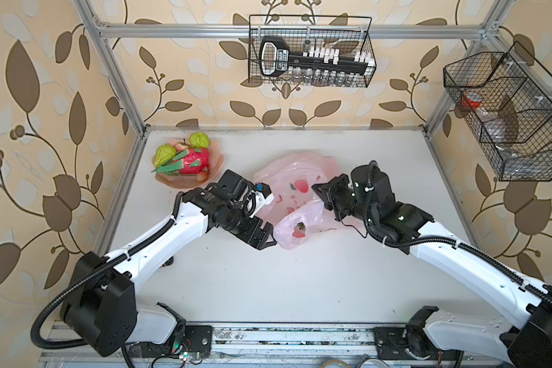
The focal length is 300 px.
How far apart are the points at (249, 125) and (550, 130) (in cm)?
91.7
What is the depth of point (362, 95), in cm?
114.2
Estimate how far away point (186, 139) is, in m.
1.094
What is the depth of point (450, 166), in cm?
116.2
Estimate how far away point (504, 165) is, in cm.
65.1
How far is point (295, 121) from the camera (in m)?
1.243
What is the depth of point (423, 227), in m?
0.540
